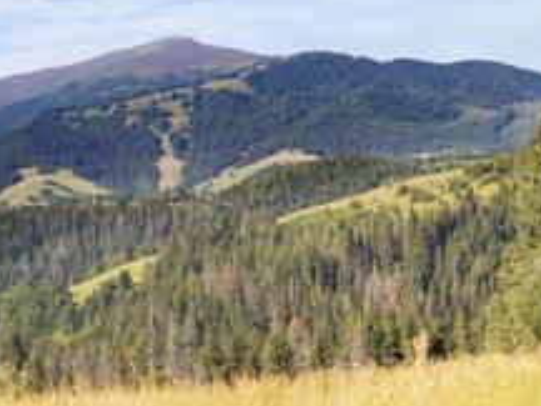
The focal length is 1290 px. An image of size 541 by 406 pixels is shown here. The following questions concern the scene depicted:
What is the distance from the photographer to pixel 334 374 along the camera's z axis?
1651 centimetres

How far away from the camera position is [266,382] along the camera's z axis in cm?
1614

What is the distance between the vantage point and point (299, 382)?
52.6 feet

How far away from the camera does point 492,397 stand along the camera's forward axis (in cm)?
1458

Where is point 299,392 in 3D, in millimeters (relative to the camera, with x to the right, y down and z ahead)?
(296, 2166, 15142)

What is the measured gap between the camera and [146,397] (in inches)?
603

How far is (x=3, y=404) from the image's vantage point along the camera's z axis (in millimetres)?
15251

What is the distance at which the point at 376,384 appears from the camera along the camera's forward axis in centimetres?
1563

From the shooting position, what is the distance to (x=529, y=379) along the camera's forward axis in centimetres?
1544

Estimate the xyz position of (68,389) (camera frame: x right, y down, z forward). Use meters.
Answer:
(-2.78, 2.59, 17.69)

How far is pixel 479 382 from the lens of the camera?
15.4 meters
